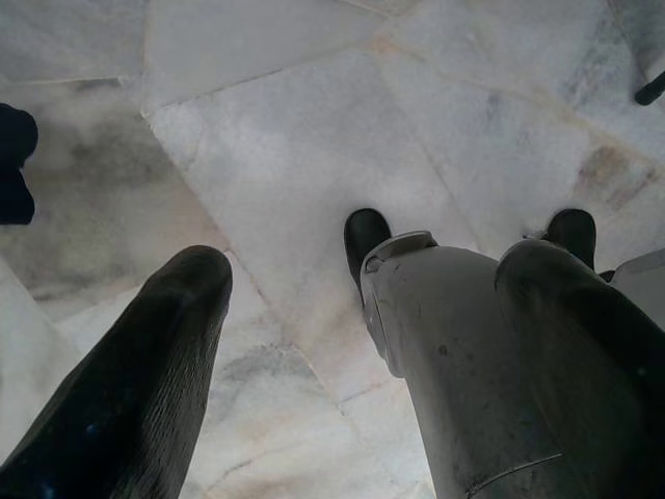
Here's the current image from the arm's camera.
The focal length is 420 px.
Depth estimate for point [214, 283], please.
That's 8.6 centimetres.
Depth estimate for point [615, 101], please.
That's 57.5 centimetres.
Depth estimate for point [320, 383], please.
That's 62.9 centimetres.
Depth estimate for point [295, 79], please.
That's 56.7 centimetres.
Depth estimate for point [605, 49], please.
That's 56.4 centimetres.
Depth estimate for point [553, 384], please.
That's 8.2 centimetres.
